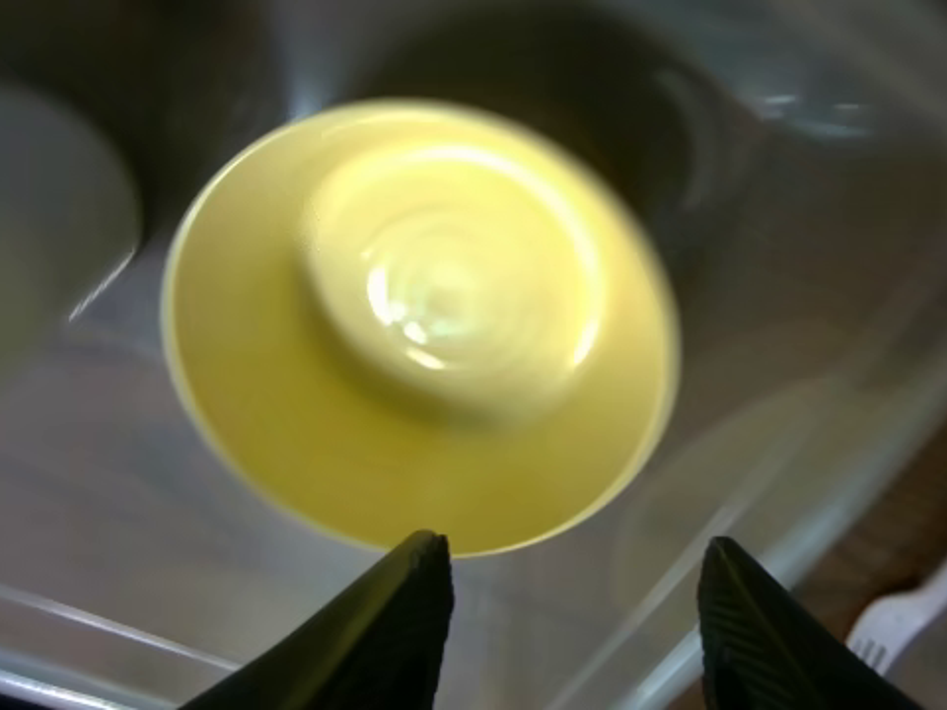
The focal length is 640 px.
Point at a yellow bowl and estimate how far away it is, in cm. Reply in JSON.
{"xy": [444, 405], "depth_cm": 20.0}
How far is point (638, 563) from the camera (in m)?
0.248
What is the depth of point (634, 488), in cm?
23.2
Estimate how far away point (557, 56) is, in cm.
16.6
